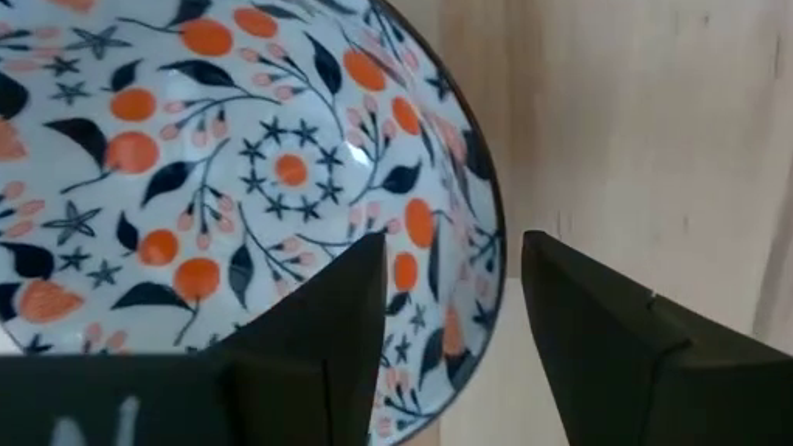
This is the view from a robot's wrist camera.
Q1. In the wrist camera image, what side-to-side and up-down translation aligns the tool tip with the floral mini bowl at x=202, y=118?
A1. To aim the arm at the floral mini bowl, jog it 6.8 cm to the left and 2.2 cm up.

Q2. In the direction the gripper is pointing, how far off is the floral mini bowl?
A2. Projected onto the approach axis, the distance from the fingertips to the floral mini bowl comes to 3.8 cm.

